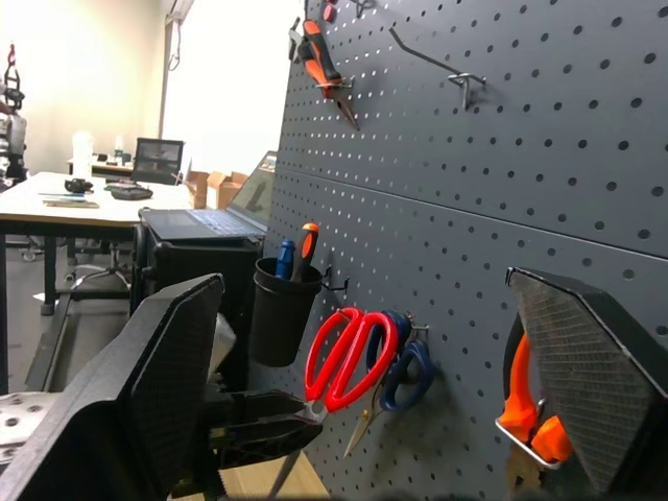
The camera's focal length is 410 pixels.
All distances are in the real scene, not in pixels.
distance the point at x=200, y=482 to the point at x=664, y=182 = 12.1 in
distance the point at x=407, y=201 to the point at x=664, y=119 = 8.3 in
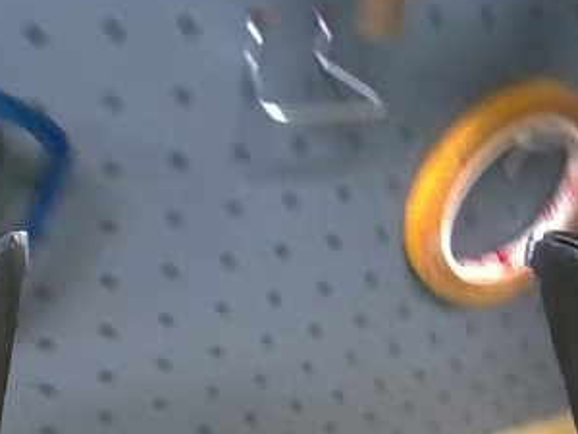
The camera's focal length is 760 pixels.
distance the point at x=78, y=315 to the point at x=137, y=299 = 0.9 in
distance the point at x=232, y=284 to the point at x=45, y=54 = 4.9 in
